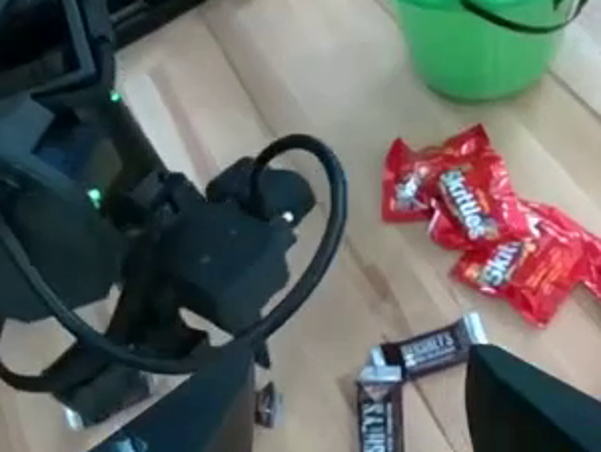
more remote of the spot at pixel x=440, y=179 and the spot at pixel x=104, y=89 ... the spot at pixel x=440, y=179
camera range to the spot at pixel x=478, y=309 ... 0.435 metres
the spot at pixel x=238, y=285 camera distance ... 0.302 metres
camera depth of the spot at pixel x=46, y=157 ... 0.243 metres
the spot at pixel x=548, y=31 distance to camera ... 0.415 metres
depth to the spot at pixel x=488, y=173 ... 0.457 metres
dist the spot at pixel x=238, y=285 to the spot at pixel x=46, y=157 ... 0.102 metres
